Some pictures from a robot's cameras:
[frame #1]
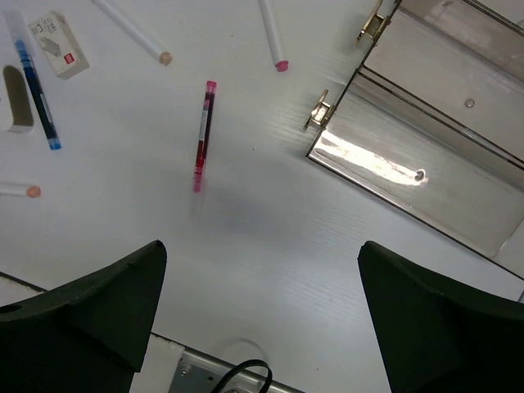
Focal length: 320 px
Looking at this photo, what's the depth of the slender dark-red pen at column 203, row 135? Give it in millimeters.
325 mm from the camera.
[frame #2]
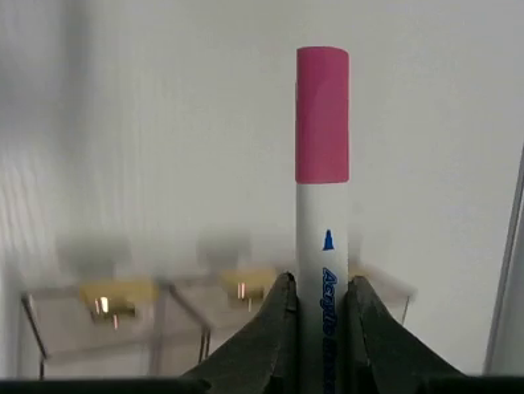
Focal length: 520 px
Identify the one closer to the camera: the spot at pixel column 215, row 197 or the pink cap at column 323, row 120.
Closer: the pink cap at column 323, row 120
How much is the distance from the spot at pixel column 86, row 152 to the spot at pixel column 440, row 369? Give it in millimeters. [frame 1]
About 366 mm apart.
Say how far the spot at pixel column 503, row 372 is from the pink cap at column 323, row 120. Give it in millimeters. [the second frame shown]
Just about 630 mm.
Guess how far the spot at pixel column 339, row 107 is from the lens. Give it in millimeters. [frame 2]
114 mm, roughly.
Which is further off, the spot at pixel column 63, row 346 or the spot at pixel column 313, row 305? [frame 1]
The spot at pixel column 313, row 305 is further away.
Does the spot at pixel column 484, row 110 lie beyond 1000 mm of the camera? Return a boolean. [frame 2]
False
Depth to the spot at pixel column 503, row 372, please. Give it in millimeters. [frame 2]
Around 618 mm.
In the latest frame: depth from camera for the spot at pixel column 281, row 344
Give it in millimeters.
Depth: 93 mm.
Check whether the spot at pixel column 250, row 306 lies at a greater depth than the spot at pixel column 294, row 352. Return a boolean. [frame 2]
True
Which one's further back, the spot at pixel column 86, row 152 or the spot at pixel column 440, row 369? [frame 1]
The spot at pixel column 86, row 152 lies farther out.
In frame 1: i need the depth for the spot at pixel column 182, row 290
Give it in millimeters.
Maybe 358 mm.
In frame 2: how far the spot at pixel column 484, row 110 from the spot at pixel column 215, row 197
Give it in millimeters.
Close to 264 mm.
